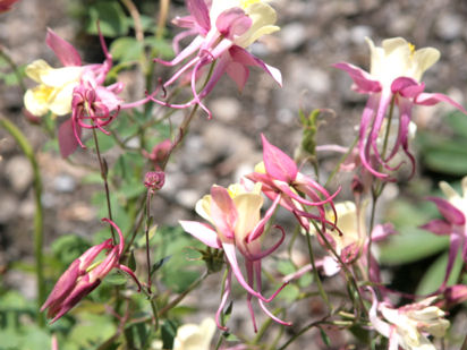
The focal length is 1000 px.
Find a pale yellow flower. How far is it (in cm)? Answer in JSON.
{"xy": [399, 60], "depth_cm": 50.1}
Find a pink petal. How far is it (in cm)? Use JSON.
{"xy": [438, 99], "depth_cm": 49.0}
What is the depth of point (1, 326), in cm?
66.0
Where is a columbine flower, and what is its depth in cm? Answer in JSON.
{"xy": [236, 238], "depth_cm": 45.2}
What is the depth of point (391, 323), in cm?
48.5
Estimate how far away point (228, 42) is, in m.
0.464
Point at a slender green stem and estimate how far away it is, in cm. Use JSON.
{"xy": [105, 182], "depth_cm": 48.7}
